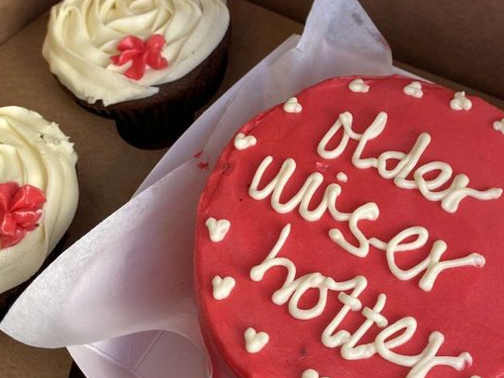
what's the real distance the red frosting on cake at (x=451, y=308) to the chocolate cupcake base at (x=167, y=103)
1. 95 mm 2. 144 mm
2.
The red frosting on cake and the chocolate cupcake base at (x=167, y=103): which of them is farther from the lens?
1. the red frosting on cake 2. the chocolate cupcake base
2.
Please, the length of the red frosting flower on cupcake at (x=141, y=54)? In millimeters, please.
21 mm.
